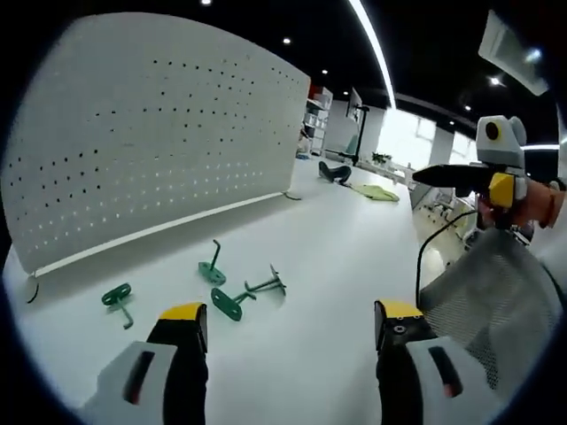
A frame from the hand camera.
The range from the camera to the green hooks at (234, 302) is 169 millimetres.
The perforated mounting plate at (151, 133) is at a depth of 202 millimetres.
The distance from the camera to the point at (314, 169) is 1096 millimetres.
Depth-wise, of the point at (241, 110) and the point at (205, 299), the nearer is the point at (205, 299).
The estimated depth of the point at (374, 232) from the camera is 436 millimetres.
